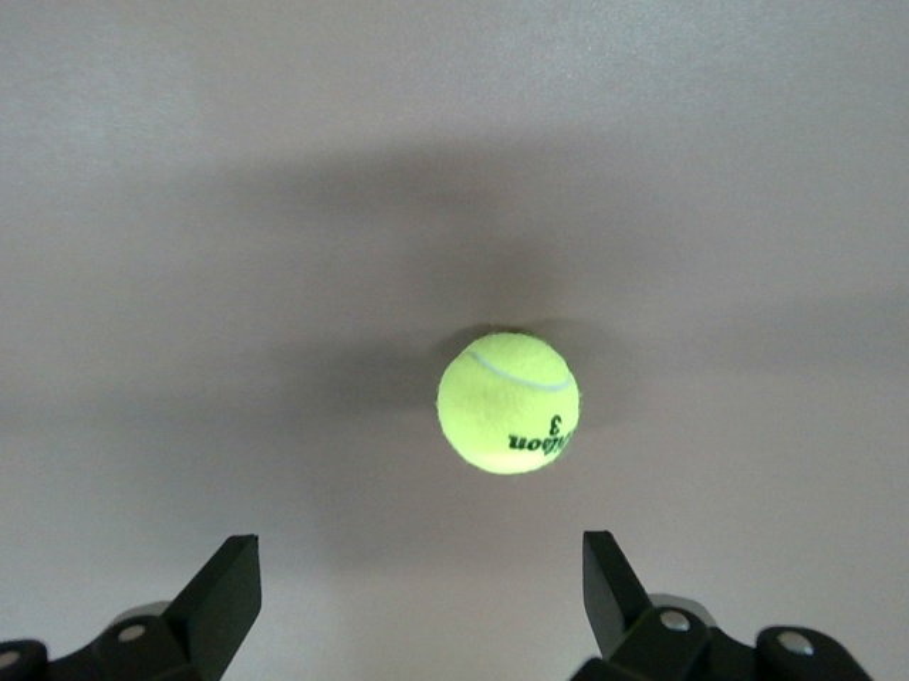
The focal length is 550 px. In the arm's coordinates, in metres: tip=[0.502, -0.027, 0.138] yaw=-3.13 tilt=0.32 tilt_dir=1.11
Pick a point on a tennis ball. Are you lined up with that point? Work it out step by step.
Tennis ball: pixel (509, 397)
Going straight down, the gripper lands at: (461, 394)
Offset right in the picture: about 0.022 m
Offset up in the picture: about 0.002 m
Picture right, in the arm's axes = (cos(yaw), sin(yaw)) = (cos(-3.13), sin(-3.13)) = (-1.000, -0.012)
Picture up, in the arm's axes = (-sin(yaw), cos(yaw)) = (0.012, -1.000)
Move = offset right * picture right + offset up * picture up = 0.022 * (-1.000, -0.012) + 0.002 * (0.012, -1.000) = (-0.022, -0.002) m
Goal = tip + move = (0.502, -0.027) + (-0.022, -0.002) = (0.480, -0.029) m
Distance to move = sqrt((-0.022)^2 + (-0.002)^2) = 0.022 m
Lined up (within 0.02 m)? 0.022 >= 0.02, so no
